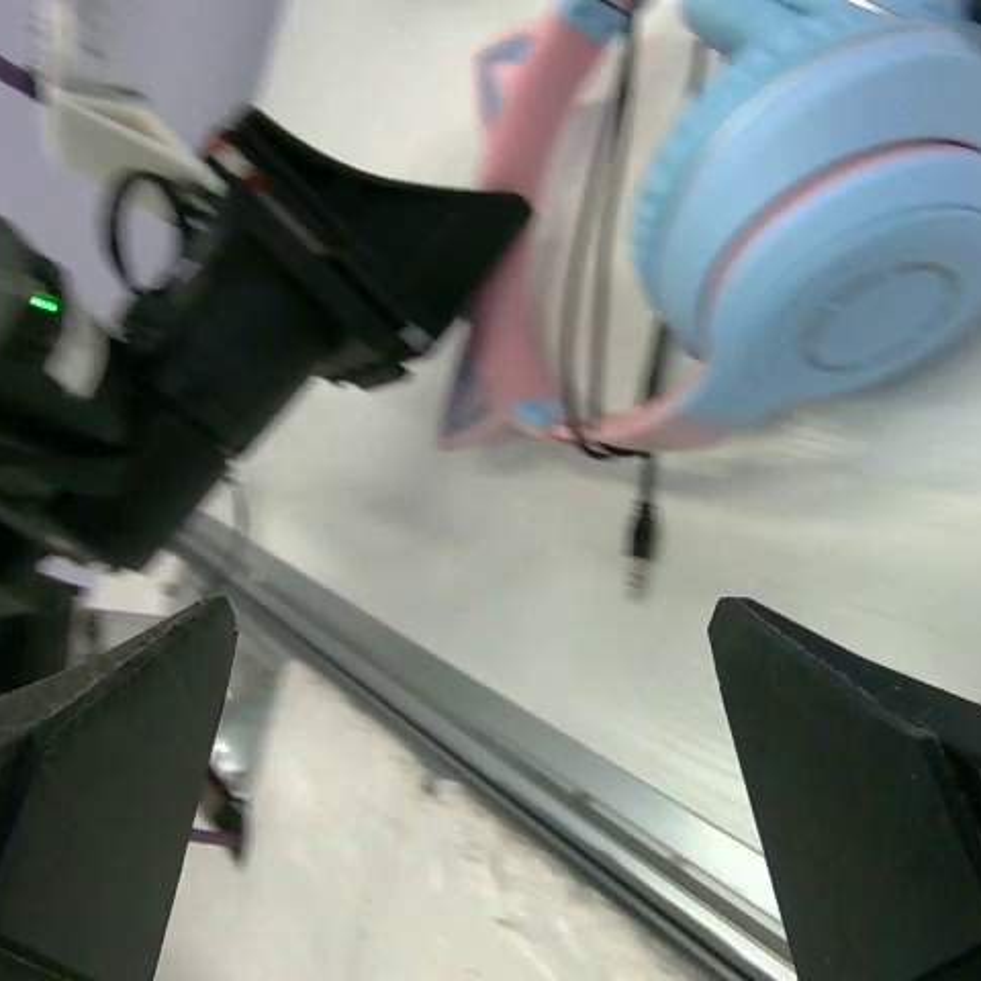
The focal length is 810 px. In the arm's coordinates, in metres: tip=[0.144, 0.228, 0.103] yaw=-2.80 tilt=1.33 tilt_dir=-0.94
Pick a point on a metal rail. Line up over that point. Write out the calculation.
Metal rail: pixel (491, 757)
Going straight down, the gripper lands at: (804, 673)
Gap right in the picture ≈ -0.132 m
Gap up in the picture ≈ -0.016 m
Picture right, in the arm's axes = (cos(yaw), sin(yaw)) = (cos(-2.80), sin(-2.80)) = (-0.942, -0.335)
Picture up, in the arm's axes = (-sin(yaw), cos(yaw)) = (0.335, -0.942)
Move = gap right × picture right + gap up × picture up = -0.132 × (-0.942, -0.335) + (-0.016) × (0.335, -0.942) = (0.119, 0.059) m
Goal = tip + move = (0.144, 0.228) + (0.119, 0.059) = (0.263, 0.287) m
Length of the move = √(0.119² + 0.059²) = 0.133 m
Already lined up (within 0.02 m)? 0.133 ≥ 0.02, so no
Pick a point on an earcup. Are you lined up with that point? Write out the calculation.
Earcup: pixel (838, 205)
Going straight down, the gripper lands at: (804, 673)
Gap right in the picture ≈ 0.064 m
Gap up in the picture ≈ 0.075 m
Picture right, in the arm's axes = (cos(yaw), sin(yaw)) = (cos(-2.80), sin(-2.80)) = (-0.942, -0.335)
Picture up, in the arm's axes = (-sin(yaw), cos(yaw)) = (0.335, -0.942)
Move = gap right × picture right + gap up × picture up = 0.064 × (-0.942, -0.335) + 0.075 × (0.335, -0.942) = (-0.035, -0.092) m
Goal = tip + move = (0.144, 0.228) + (-0.035, -0.092) = (0.109, 0.136) m
Length of the move = √((-0.035)² + (-0.092)²) = 0.098 m
Lined up (within 0.02 m)? 0.098 ≥ 0.02, so no
